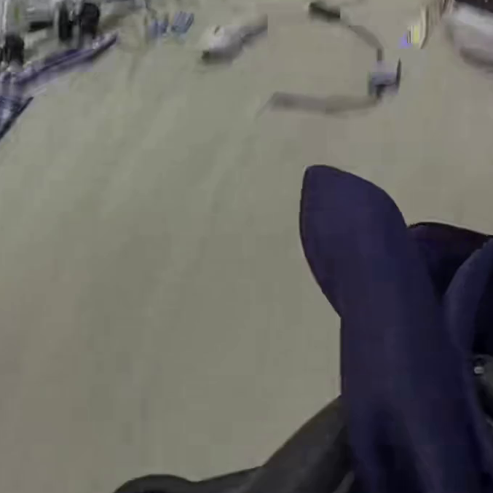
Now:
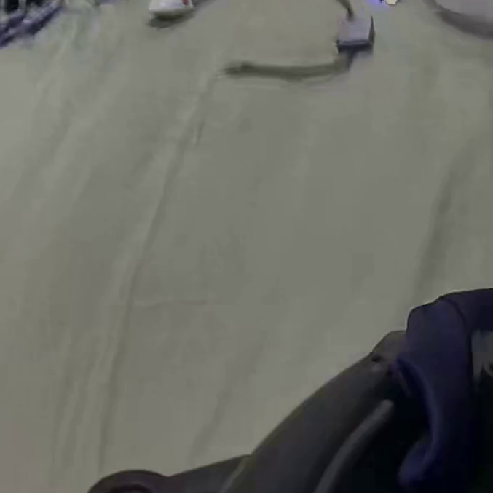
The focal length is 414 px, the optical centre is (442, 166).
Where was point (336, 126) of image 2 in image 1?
[367, 153]
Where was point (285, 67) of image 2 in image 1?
[322, 102]
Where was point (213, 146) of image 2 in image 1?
[259, 169]
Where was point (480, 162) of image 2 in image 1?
out of view
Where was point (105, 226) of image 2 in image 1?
[161, 233]
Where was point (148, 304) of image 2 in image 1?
[198, 297]
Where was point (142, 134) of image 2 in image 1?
[195, 157]
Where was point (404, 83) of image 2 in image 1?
[428, 116]
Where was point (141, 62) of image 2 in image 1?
[193, 95]
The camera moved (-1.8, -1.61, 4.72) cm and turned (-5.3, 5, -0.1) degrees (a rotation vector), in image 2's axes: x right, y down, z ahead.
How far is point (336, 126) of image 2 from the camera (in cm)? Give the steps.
Same point in image 1: (367, 153)
Lens distortion: small
With the camera's turn undone = (367, 153) rotated by (5.3, -5, 0.1) degrees = (328, 114)
Parallax in y = 114 − 126 = -12 px
Pixels from centre = 114 − 166 = -52 px
Depth = (focal length × move down − pixels from centre × move ahead) ÷ parallax = (414 × (-1.61) − (-52) × 4.72) ÷ (-12) = (-666.54 − (-245.44)) ÷ (-12) = -421.1 ÷ (-12) = 35.1 cm
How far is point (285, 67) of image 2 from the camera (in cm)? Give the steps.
Same point in image 1: (322, 102)
Lens distortion: too large to triangulate
Depth ≈ 40.5 cm
